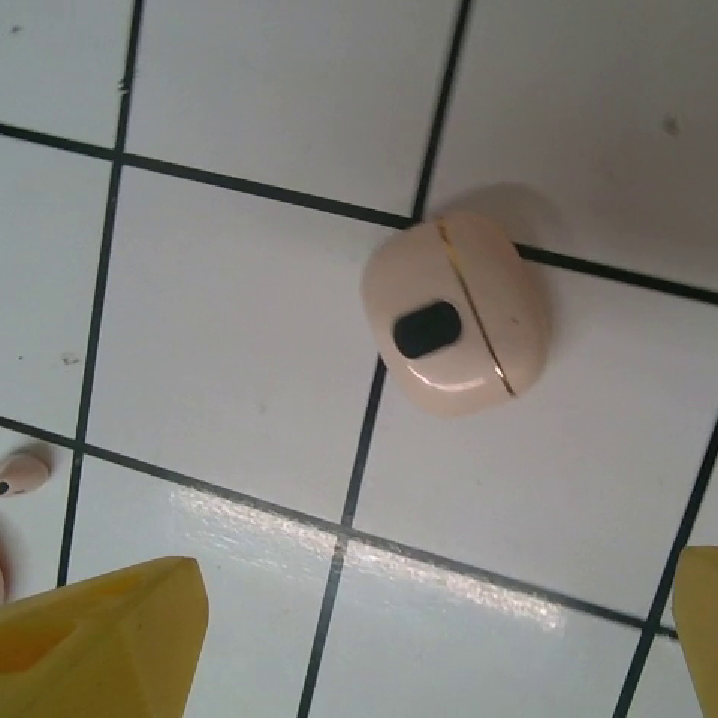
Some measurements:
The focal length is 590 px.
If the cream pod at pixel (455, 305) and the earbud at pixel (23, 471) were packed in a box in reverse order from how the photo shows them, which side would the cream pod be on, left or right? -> left
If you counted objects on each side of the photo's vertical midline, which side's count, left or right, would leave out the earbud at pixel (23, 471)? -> right
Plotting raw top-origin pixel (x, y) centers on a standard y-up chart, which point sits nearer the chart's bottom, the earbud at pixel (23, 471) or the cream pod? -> the cream pod
